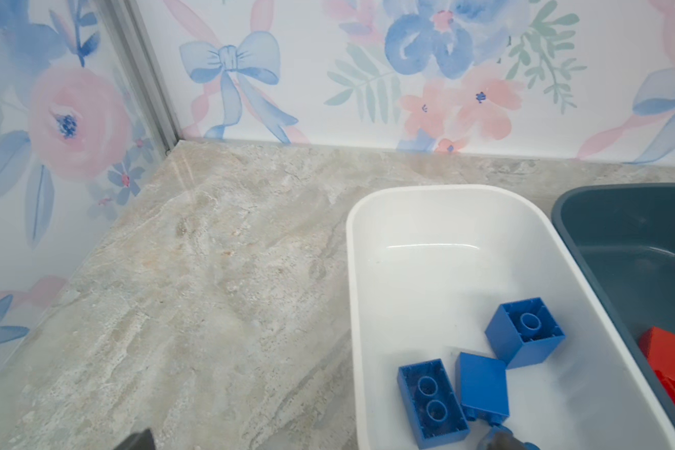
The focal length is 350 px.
Prompt: Would the white tub at [451, 250] be on the right or left hand side of a person facing the camera head-on?
Response: left

Prompt: If one sentence says the white tub at [451, 250] is not left of centre and another says the white tub at [451, 250] is not right of centre, which sentence is correct, the first or the second?
Response: the first

